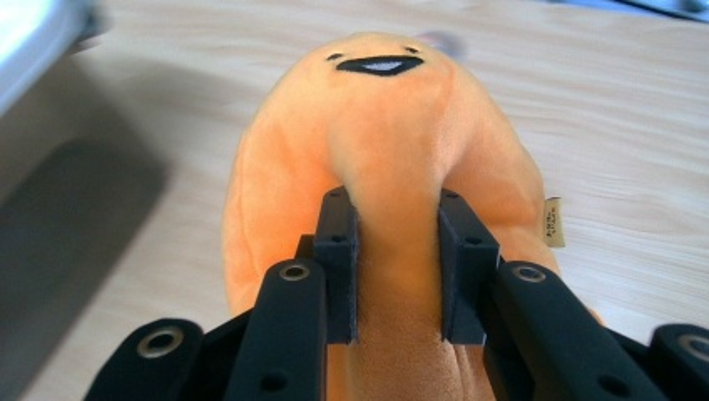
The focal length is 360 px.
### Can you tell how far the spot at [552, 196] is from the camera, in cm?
23.0 centimetres

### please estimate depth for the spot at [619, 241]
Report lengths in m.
0.212 metres

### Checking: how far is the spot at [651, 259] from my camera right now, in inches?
8.1 inches

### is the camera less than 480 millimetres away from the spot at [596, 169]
yes

